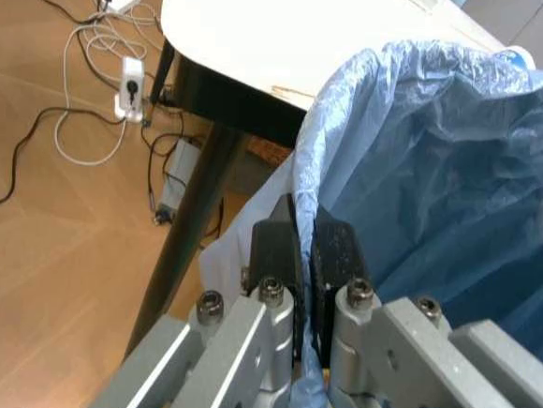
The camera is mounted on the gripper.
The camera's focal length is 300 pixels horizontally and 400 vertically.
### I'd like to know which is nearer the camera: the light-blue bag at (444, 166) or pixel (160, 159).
light-blue bag at (444, 166)

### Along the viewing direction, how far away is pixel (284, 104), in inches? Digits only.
10.6

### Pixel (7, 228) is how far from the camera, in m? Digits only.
0.817

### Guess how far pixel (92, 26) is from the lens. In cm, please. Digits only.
130.8

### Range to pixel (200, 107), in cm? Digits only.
26.5

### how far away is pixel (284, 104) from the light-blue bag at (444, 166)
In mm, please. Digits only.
134

